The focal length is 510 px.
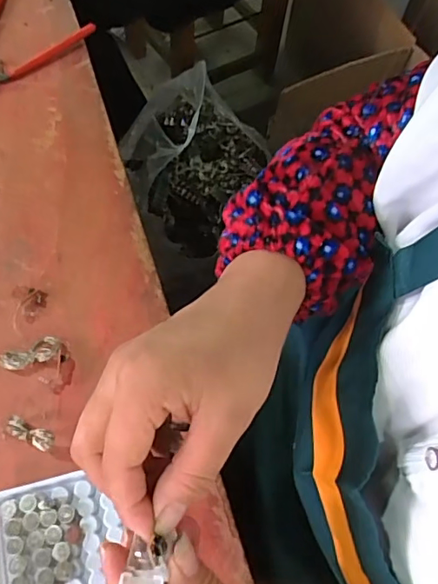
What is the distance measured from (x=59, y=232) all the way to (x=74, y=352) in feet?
0.38

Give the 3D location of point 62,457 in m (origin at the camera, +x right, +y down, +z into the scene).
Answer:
(-0.115, 0.121, 0.371)

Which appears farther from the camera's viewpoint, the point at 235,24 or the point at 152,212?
the point at 235,24

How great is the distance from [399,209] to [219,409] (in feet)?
0.56

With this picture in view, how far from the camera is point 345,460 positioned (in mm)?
295

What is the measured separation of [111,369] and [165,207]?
0.66 m

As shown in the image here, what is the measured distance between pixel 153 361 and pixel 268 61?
1.27 metres

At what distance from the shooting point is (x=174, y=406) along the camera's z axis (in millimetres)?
228

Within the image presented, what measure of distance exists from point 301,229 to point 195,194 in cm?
62.7

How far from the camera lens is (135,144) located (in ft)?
2.75

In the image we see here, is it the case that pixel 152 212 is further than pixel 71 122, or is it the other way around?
pixel 152 212

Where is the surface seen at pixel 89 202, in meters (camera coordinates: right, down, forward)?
(-0.119, -0.082, 0.470)

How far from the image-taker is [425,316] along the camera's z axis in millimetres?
277

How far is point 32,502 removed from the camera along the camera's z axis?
34.2cm

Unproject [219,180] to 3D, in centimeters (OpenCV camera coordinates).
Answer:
(0.0, -19.0, 88.1)

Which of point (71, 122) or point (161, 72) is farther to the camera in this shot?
point (161, 72)

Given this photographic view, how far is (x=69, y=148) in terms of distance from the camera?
492 millimetres

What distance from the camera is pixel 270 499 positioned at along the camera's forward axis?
450 millimetres

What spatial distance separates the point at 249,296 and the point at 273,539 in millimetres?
285

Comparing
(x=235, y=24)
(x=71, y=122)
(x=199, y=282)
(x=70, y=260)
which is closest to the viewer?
(x=70, y=260)

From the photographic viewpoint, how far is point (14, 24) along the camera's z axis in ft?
1.85

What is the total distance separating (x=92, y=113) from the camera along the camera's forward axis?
20.03 inches

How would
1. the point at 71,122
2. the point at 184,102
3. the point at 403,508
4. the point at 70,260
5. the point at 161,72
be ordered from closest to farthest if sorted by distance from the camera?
the point at 403,508
the point at 70,260
the point at 71,122
the point at 184,102
the point at 161,72
